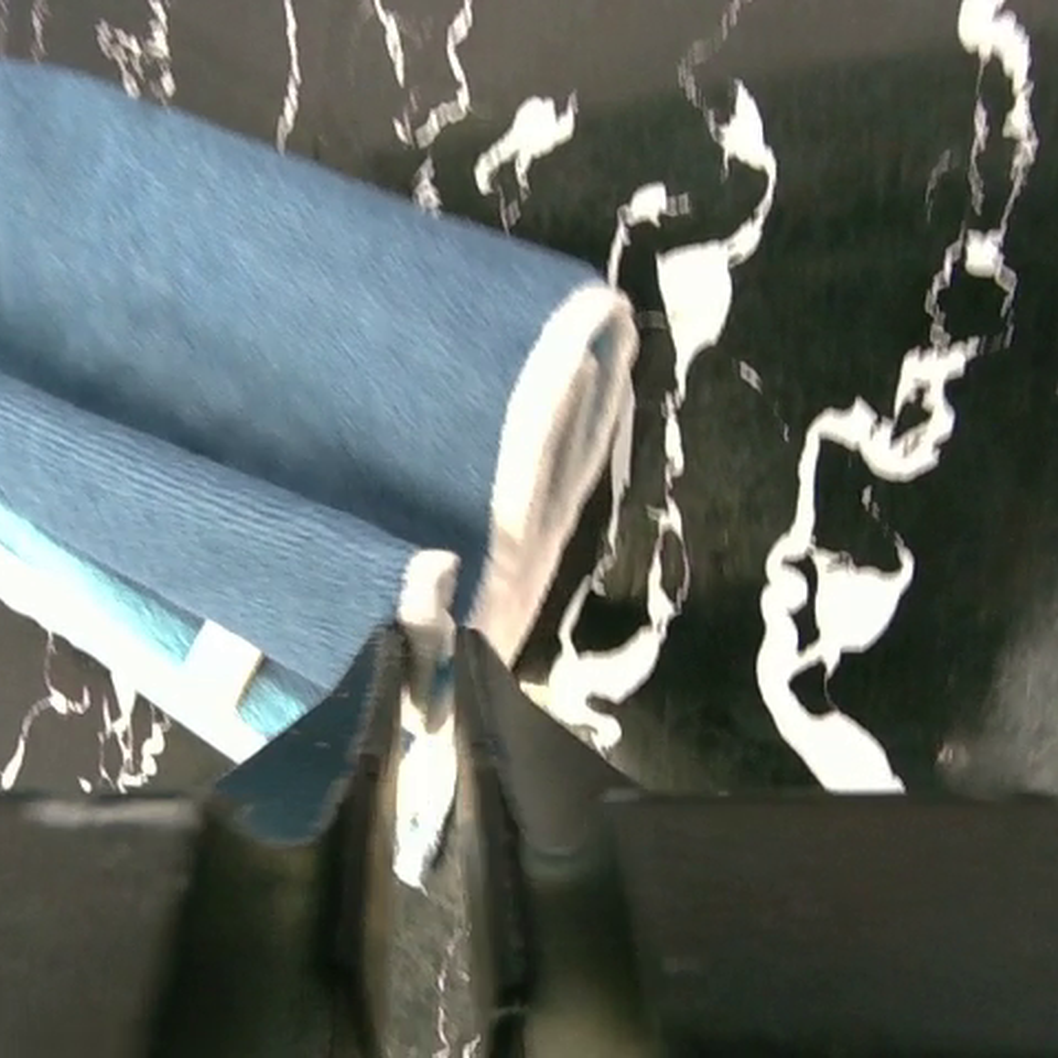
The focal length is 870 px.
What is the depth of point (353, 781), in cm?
8.3
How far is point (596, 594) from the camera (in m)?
0.169
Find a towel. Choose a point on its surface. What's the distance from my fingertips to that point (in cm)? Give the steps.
Where the fingertips would meet: pixel (426, 651), depth ≈ 14.9 cm
Towel: pixel (318, 408), depth ≈ 17.2 cm
Forward = object depth − fingertip depth = 17.2 − 14.9 = 2.3 cm
Right of the fingertips ≈ -2.2 cm
Down from the fingertips ≈ -4.5 cm
Straight-line distance = √(forward² + right² + down²) = √(2.3² + (-2.2)² + (-4.5)²) = 5.5 cm
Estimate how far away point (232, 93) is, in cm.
20.9
